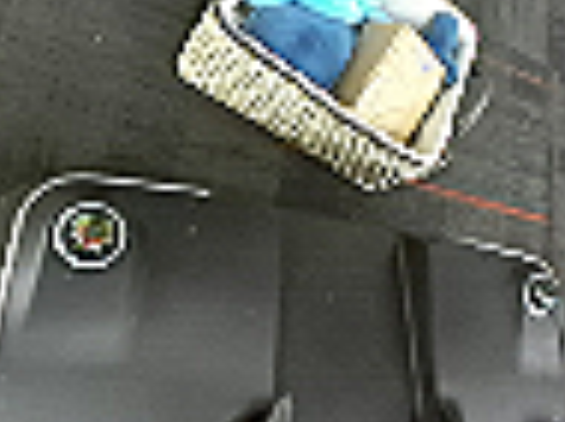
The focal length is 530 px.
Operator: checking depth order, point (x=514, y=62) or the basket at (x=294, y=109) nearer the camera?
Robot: basket at (x=294, y=109)
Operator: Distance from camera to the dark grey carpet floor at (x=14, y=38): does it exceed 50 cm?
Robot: yes
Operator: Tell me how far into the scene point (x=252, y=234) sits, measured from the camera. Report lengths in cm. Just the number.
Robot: 53.4
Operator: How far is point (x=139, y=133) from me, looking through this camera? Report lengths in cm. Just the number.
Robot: 77.8
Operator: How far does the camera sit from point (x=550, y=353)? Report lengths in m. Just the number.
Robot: 0.662
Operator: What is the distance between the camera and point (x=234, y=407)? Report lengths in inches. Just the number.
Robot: 19.2
